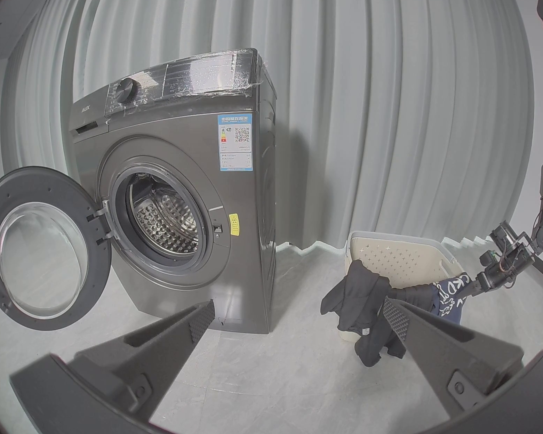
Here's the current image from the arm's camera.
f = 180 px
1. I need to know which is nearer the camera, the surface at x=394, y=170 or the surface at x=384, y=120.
the surface at x=384, y=120
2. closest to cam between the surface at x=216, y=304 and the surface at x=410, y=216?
the surface at x=216, y=304
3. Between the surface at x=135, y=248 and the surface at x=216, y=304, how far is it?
315 mm
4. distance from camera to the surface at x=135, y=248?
510 mm
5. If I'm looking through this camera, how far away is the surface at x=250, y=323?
586 mm
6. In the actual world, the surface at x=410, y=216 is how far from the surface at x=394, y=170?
357 mm
